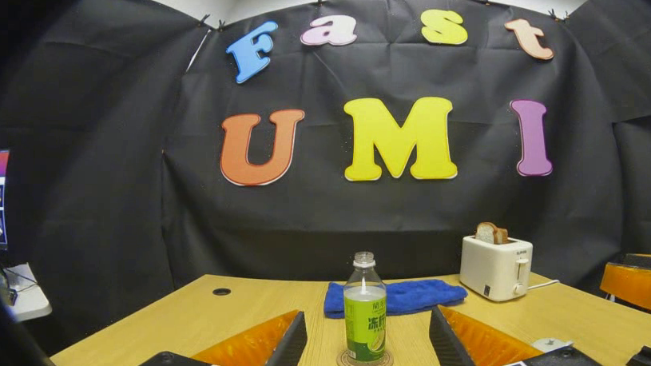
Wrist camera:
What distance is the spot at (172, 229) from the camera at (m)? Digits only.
0.786
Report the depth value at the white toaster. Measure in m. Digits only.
0.432
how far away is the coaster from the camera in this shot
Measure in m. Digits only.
0.271
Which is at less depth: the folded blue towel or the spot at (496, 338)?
spot at (496, 338)
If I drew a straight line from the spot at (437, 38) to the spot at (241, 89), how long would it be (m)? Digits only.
0.747
